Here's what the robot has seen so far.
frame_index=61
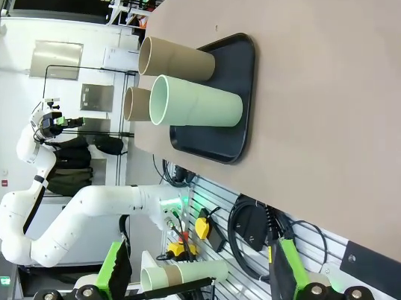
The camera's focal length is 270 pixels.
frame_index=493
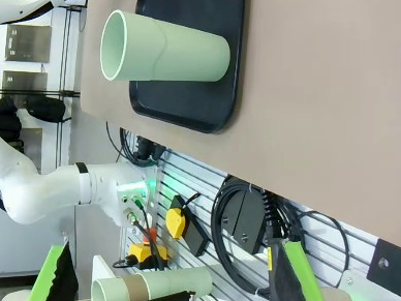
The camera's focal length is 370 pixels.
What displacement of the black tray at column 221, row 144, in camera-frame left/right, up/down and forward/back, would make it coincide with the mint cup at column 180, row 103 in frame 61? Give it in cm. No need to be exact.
left: 8, up: 6, back: 13

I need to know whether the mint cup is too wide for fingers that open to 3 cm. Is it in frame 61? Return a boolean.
true

